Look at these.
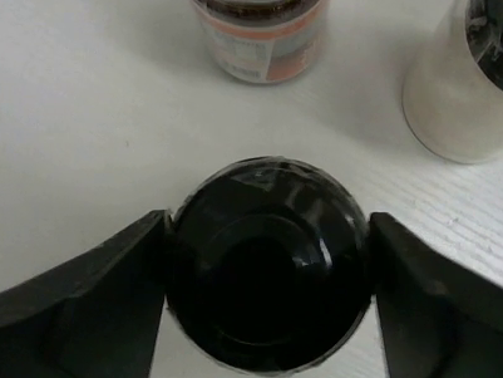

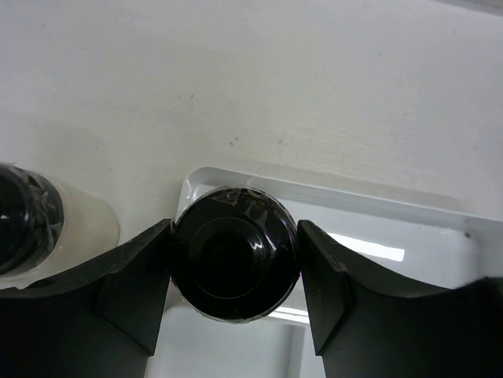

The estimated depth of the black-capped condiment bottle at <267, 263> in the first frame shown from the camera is eleven centimetres.
